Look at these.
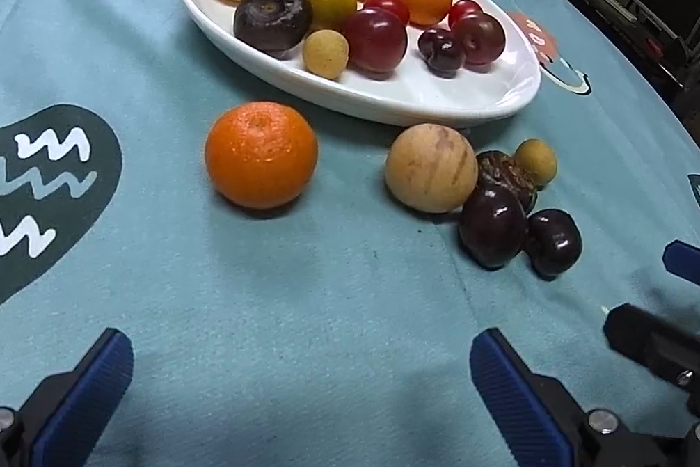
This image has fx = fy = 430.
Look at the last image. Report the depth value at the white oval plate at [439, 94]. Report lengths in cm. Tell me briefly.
Approximately 24.9 centimeters.
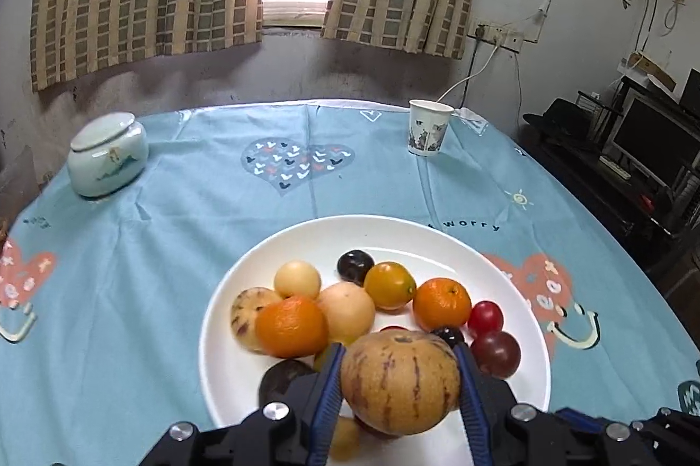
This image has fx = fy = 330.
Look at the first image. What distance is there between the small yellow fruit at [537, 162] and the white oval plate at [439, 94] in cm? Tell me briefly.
Looks like 7.4 centimeters.
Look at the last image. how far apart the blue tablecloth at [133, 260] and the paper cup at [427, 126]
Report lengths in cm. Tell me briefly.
Just about 43.9 centimeters.
